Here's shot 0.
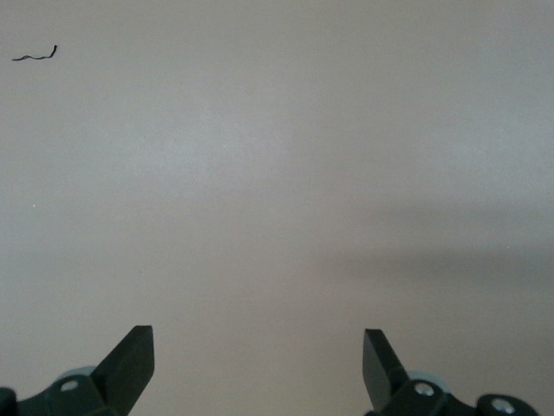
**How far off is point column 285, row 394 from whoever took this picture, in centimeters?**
63.7

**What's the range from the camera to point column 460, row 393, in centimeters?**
60.7

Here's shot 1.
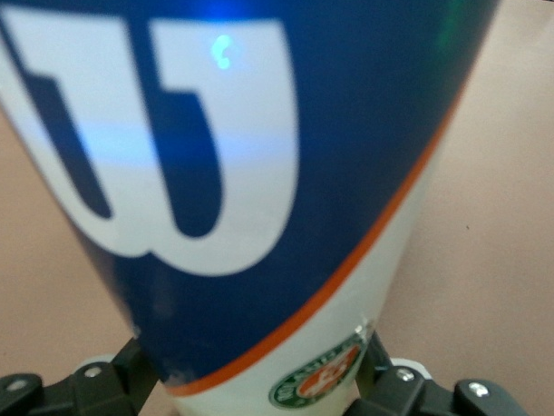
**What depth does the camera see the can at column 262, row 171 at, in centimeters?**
8.3

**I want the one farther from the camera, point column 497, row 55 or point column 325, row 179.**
point column 497, row 55

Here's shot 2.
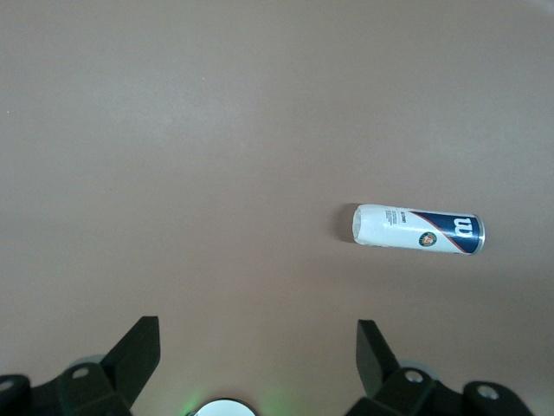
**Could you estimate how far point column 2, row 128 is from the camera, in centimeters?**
61.9

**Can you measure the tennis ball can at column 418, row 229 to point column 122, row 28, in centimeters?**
62.9

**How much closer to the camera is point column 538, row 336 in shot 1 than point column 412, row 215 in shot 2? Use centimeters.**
37.5

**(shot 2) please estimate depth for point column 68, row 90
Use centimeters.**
60.9

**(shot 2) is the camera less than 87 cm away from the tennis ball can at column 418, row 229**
yep

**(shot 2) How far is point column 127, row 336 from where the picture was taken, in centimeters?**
13.0

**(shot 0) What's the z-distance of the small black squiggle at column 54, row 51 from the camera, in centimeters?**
62.2

